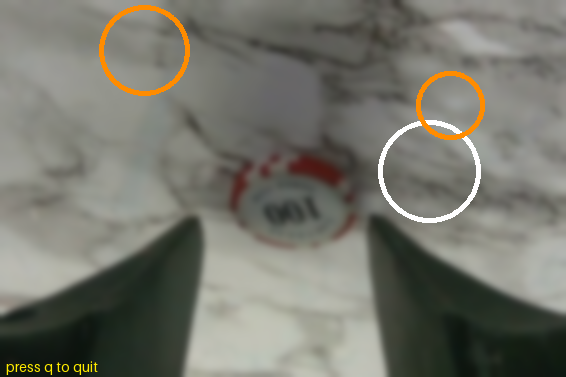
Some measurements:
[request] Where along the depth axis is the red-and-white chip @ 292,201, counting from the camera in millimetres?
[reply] 143 mm
